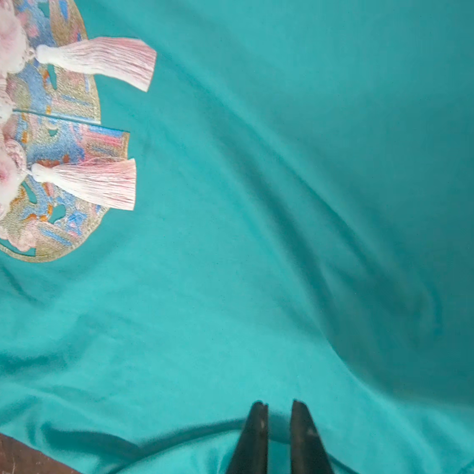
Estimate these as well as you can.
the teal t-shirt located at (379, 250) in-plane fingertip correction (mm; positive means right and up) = 44, 35
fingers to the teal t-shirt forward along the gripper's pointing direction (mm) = 43
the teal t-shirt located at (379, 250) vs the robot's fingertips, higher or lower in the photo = higher
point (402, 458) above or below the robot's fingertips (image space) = below
